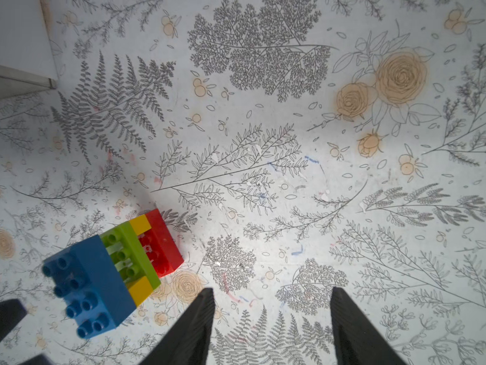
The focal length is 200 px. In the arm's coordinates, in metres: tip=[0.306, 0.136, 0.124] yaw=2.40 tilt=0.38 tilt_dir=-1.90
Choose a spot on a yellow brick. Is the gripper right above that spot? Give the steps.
Yellow brick: at (140, 288)
Going straight down, the gripper lands at: (290, 222)
Gap right in the picture ≈ -0.120 m
Gap up in the picture ≈ -0.042 m
Picture right, in the arm's axes = (cos(yaw), sin(yaw)) = (cos(2.40), sin(2.40)) = (-0.737, 0.675)
Picture up, in the arm's axes = (-sin(yaw), cos(yaw)) = (-0.675, -0.737)
Move = gap right × picture right + gap up × picture up = -0.120 × (-0.737, 0.675) + (-0.042) × (-0.675, -0.737) = (0.117, -0.050) m
Goal = tip + move = (0.306, 0.136) + (0.117, -0.050) = (0.423, 0.086) m
Distance to move = √(0.117² + (-0.050)²) = 0.127 m
Lined up (within 0.02 m)? 0.127 ≥ 0.02, so no
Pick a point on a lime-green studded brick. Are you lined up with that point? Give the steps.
Lime-green studded brick: at (120, 240)
Going straight down, the gripper lands at: (290, 222)
Gap right in the picture ≈ -0.140 m
Gap up in the picture ≈ -0.006 m
Picture right, in the arm's axes = (cos(yaw), sin(yaw)) = (cos(2.40), sin(2.40)) = (-0.737, 0.675)
Picture up, in the arm's axes = (-sin(yaw), cos(yaw)) = (-0.675, -0.737)
Move = gap right × picture right + gap up × picture up = -0.140 × (-0.737, 0.675) + (-0.006) × (-0.675, -0.737) = (0.107, -0.090) m
Goal = tip + move = (0.306, 0.136) + (0.107, -0.090) = (0.413, 0.046) m
Distance to move = √(0.107² + (-0.090)²) = 0.140 m
Lined up (within 0.02 m)? 0.140 ≥ 0.02, so no
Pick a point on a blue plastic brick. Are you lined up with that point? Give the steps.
Blue plastic brick: at (91, 288)
Going straight down, the gripper lands at: (290, 222)
Gap right in the picture ≈ -0.133 m
Gap up in the picture ≈ -0.025 m
Picture right, in the arm's axes = (cos(yaw), sin(yaw)) = (cos(2.40), sin(2.40)) = (-0.737, 0.675)
Picture up, in the arm's axes = (-sin(yaw), cos(yaw)) = (-0.675, -0.737)
Move = gap right × picture right + gap up × picture up = -0.133 × (-0.737, 0.675) + (-0.025) × (-0.675, -0.737) = (0.115, -0.071) m
Goal = tip + move = (0.306, 0.136) + (0.115, -0.071) = (0.421, 0.065) m
Distance to move = √(0.115² + (-0.071)²) = 0.135 m
Lined up (within 0.02 m)? 0.135 ≥ 0.02, so no
